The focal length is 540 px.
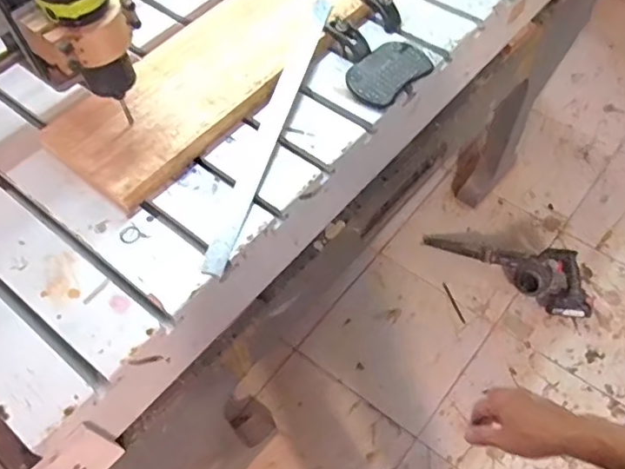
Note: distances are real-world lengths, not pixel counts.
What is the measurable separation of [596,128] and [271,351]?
132.5 cm

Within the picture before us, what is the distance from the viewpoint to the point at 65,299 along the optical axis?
2.257 ft

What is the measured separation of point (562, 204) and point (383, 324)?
0.68 meters

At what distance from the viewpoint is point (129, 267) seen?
714mm

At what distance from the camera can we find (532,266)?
1.44 m

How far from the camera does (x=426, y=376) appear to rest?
1409 millimetres

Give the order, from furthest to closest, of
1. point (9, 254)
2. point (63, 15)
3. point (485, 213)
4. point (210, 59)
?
point (485, 213), point (210, 59), point (9, 254), point (63, 15)

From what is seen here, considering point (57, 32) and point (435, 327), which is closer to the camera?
point (57, 32)

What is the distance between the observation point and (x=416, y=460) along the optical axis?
1284 mm

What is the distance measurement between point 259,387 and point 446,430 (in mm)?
490

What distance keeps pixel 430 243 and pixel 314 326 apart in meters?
0.43

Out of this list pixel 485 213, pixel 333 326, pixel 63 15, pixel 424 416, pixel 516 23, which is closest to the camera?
pixel 63 15

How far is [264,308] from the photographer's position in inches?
33.28

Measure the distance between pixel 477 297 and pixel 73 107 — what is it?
44.57 inches

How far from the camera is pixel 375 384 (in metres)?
1.40

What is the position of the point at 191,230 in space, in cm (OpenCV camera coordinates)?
(-16.2, -0.4, 73.7)

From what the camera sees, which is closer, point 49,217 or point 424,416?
point 49,217

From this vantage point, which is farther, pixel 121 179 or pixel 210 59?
pixel 210 59

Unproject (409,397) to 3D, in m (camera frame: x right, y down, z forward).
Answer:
(0.256, 0.429, 1.384)

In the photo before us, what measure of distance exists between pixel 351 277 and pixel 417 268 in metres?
0.20

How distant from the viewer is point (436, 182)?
1.82 m

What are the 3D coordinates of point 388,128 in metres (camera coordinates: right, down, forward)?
(0.121, -0.164, 0.864)

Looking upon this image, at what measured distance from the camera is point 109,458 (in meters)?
0.69
